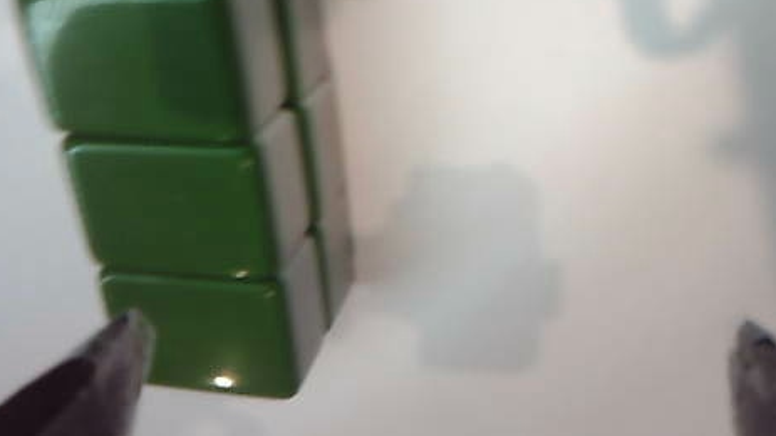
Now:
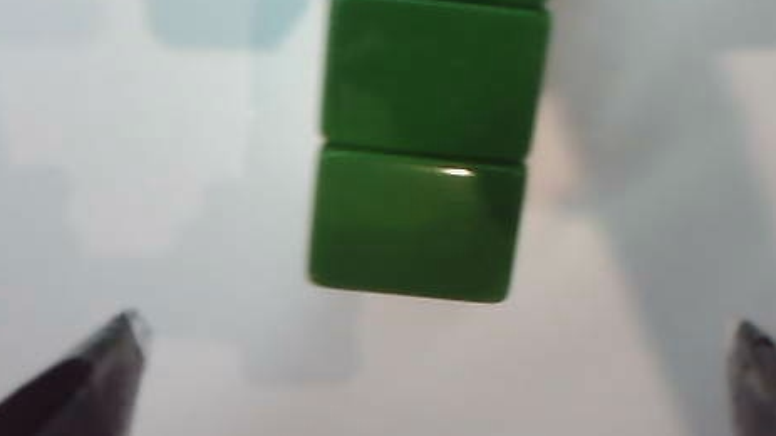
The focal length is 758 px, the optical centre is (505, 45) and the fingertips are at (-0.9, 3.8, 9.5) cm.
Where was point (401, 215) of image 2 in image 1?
[182, 328]
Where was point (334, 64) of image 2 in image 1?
[86, 204]
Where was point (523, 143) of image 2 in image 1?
[267, 264]
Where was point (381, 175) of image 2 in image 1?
[155, 294]
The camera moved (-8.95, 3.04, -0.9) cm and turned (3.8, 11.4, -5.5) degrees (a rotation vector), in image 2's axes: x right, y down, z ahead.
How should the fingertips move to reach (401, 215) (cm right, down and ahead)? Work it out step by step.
Same point in image 1: (182, 328)
Lens distortion: small
Without the rotation = (182, 328) rotated by (-3.8, -11.4, 5.5) degrees = (-62, 380)
Parallax in x = -62 - 401 = -463 px
Pixels from centre = -62 - 505 = -567 px
Depth = (focal length * move right - pixels from centre * move ahead) / parallax = (758 * (-8.95) - (-567) * (-0.9)) / (-463) = (-6784.1 - 510.3) / (-463) = -7294.4 / (-463) = 15.8 cm
Right of the camera = (x - centre x) * depth / focal length = (401 - 505) * 15.8 / 758 = -2.2 cm
Down from the camera = (y - centre y) * depth / focal length = (215 - 45) * 15.8 / 758 = 3.5 cm
Offset = (right, down, depth) - fingertips = (-2.2, 3.5, 15.8) - (-0.9, 3.8, 9.5) = (-1.3, -0.3, 6.3) cm
Between the fingers? no
